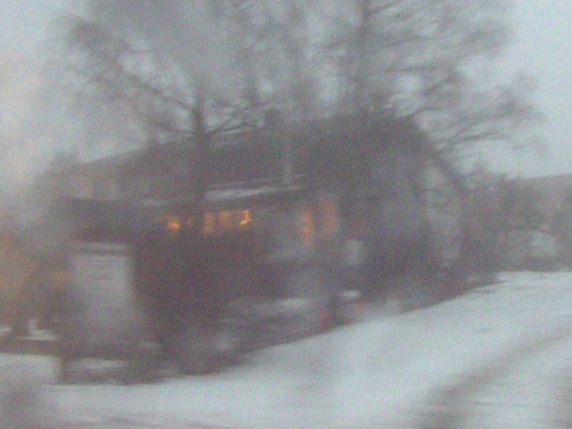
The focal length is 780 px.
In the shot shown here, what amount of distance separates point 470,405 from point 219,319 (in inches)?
203

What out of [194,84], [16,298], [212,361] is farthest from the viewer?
[16,298]

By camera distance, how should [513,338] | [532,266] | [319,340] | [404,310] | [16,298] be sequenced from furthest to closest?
[532,266], [16,298], [404,310], [319,340], [513,338]

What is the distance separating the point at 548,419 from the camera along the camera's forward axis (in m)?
8.43

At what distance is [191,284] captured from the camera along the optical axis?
43.6 ft

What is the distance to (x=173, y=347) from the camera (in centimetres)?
1313

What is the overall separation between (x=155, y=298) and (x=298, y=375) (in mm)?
2750

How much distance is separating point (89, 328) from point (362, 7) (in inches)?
462

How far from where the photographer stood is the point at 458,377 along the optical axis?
454 inches

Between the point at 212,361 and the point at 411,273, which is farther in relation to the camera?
the point at 411,273

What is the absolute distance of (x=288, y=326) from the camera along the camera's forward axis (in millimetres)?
15172

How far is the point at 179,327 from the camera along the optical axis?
13.4 metres

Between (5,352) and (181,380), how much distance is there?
536 inches

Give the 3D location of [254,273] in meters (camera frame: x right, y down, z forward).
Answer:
(-0.53, 1.02, 13.69)

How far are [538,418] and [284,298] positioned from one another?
7529 millimetres

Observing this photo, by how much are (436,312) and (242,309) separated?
9655 mm

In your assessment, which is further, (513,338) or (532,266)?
(532,266)

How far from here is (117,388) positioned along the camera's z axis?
1147 centimetres

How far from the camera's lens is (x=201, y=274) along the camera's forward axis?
1268cm

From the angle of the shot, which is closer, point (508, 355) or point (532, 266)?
point (508, 355)

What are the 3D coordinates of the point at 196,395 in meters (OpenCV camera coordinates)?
(-1.24, 2.47, 10.97)

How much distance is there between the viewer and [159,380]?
481 inches

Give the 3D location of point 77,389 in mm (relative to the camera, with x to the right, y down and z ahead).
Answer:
(-3163, 2614, 12121)
